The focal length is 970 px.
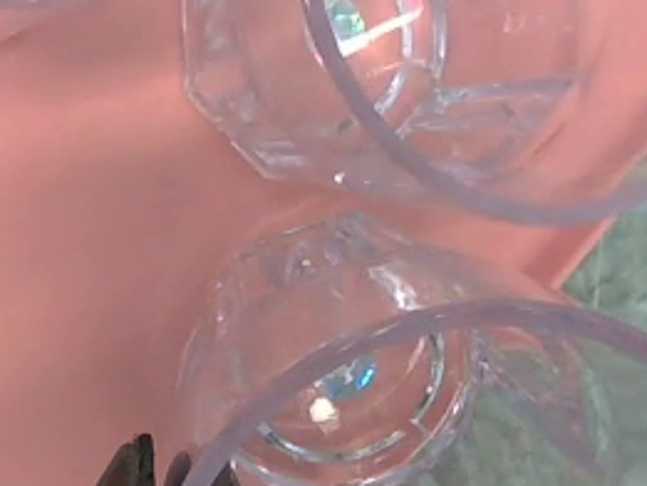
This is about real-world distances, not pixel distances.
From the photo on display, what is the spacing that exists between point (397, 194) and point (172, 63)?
0.201 feet

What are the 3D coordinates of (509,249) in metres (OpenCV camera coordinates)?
(0.046, 0.002, 0.249)

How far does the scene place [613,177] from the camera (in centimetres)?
25.9

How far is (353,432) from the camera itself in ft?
0.737

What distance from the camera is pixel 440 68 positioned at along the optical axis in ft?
0.787

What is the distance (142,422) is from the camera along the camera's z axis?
213 mm

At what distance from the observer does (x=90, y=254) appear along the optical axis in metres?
0.208

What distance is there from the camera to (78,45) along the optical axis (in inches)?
8.11

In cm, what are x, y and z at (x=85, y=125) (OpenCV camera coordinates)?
(-5.1, -2.5, 20.7)

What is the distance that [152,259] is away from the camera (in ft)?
0.700

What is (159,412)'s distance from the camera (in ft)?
0.704

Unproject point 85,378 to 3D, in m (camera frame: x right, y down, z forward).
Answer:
(-0.052, 0.030, 0.208)

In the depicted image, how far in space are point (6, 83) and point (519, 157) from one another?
124mm

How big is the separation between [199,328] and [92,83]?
58mm

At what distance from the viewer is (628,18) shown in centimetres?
26.3

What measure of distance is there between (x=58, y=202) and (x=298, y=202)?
55mm
